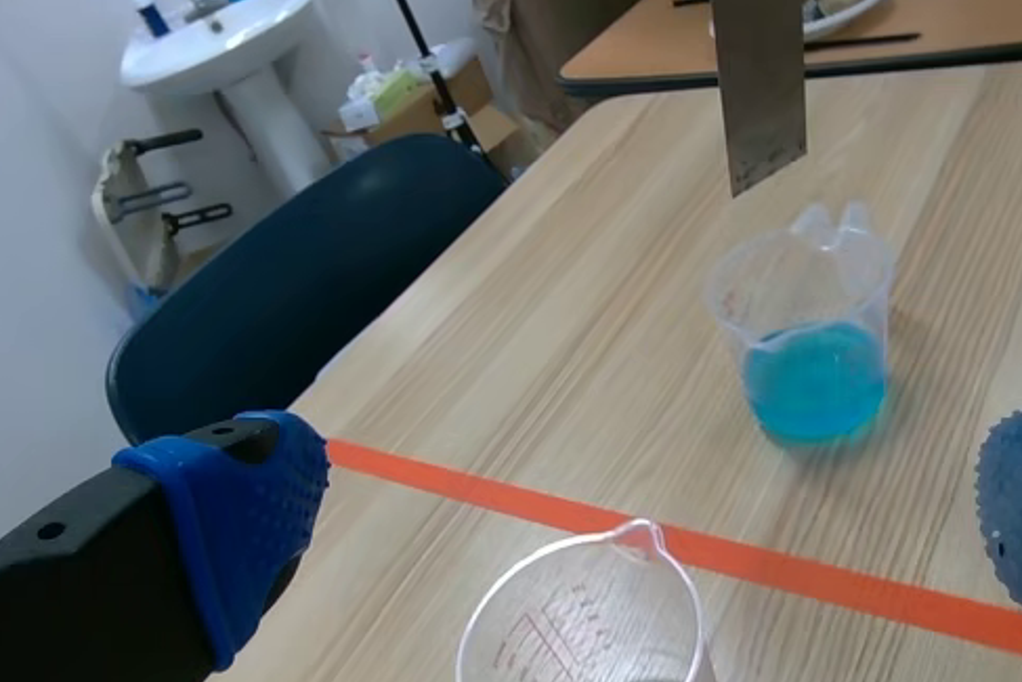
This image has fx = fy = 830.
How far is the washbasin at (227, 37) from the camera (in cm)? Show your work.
Physical size ~ 54.2 cm
Endpoints: (123, 85), (311, 0)
Apparent size = sqrt((311 - 123)**2 + (85 - 0)**2) = 206 px
Depth = focal length * physical size / apparent size = 830 * 54.2 / 206 = 218.4 cm
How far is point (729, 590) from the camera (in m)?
0.393
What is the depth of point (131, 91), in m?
2.375
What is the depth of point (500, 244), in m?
0.728
